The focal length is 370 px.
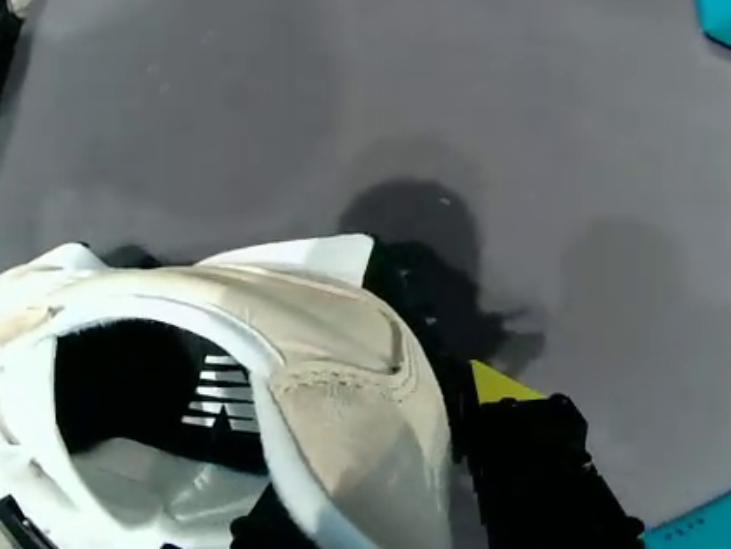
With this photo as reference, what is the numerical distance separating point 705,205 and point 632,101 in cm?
8.2

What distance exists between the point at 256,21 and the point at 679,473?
436 mm

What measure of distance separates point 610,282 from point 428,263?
0.100 m

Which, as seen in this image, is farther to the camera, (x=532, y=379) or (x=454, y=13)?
(x=532, y=379)

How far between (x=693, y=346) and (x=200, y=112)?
0.333 meters

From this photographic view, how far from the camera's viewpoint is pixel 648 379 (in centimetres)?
16.9

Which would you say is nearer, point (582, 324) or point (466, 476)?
point (582, 324)

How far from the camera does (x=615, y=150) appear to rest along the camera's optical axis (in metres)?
0.150

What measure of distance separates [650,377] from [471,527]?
156 millimetres

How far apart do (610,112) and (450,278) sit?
0.409 feet

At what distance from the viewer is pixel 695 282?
0.507 feet

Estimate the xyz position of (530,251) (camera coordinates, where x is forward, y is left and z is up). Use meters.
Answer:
(0.166, -0.080, 0.010)

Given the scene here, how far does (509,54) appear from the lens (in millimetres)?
149

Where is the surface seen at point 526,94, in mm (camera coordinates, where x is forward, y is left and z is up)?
(152, -78, 89)

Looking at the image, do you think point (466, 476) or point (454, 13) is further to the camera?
point (466, 476)

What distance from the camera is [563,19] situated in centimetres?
14.0

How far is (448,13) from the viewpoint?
14.9 centimetres

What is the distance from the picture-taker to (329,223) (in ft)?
0.578

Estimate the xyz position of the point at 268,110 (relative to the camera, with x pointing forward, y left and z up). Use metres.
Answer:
(0.171, 0.053, 0.081)

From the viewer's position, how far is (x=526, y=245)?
0.166 meters

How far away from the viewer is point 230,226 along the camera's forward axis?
0.184m
